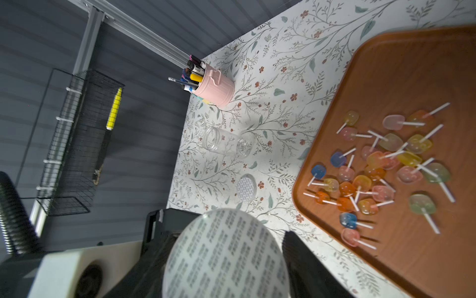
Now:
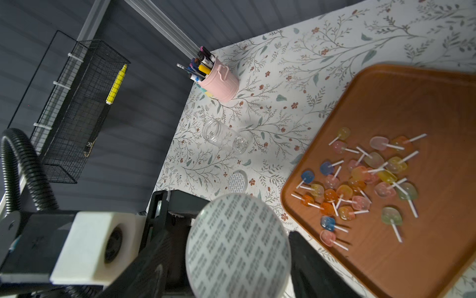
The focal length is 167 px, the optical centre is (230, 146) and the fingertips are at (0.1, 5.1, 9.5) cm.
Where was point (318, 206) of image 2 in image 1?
[335, 203]
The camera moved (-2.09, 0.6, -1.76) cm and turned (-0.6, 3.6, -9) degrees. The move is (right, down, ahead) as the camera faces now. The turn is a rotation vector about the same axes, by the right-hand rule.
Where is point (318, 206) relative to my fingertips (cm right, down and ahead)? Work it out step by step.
Match in image 1: (335, 203)
Lens distortion: small
Corrected for the turn = (335, 203) rotated by (0.6, -3.6, 9) degrees = (311, 213)
Parallax in x = 311 - 318 = -7 px, too small to triangulate
Depth by eye ≈ 29.9 cm
Right of the camera ≈ 15.9 cm
Down from the camera ≈ 10.1 cm
From the fingertips = (right, down, depth) - fingertips = (15.9, 10.1, 29.9) - (0.1, 5.1, 9.5) = (15.8, 5.0, 20.4) cm
If I closed now, would that point be between the fingertips? no
